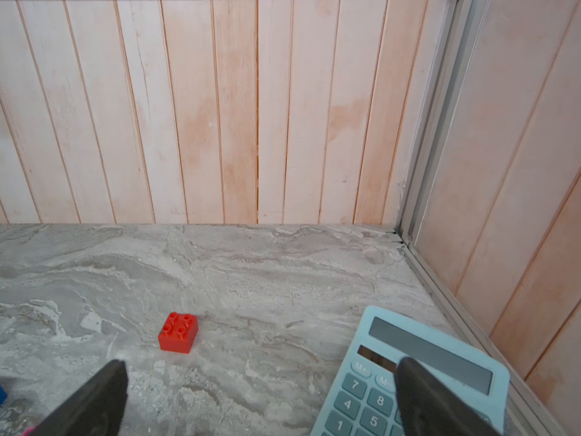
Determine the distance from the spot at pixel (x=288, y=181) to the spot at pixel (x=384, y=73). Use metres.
0.213 metres
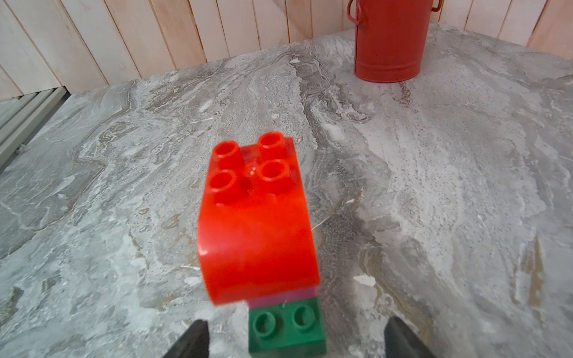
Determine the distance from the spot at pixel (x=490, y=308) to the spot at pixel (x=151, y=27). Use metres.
0.594 metres
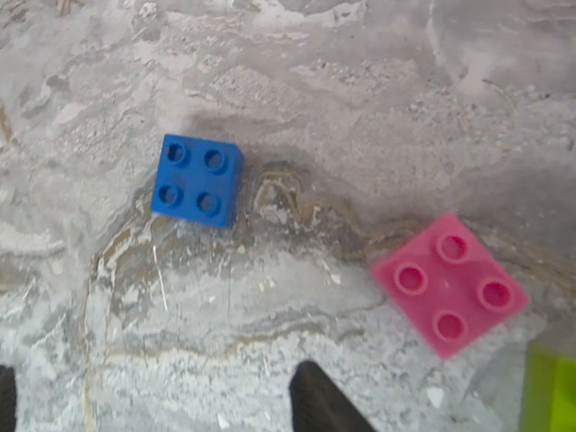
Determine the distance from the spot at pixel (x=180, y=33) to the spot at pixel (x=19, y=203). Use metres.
0.119 metres
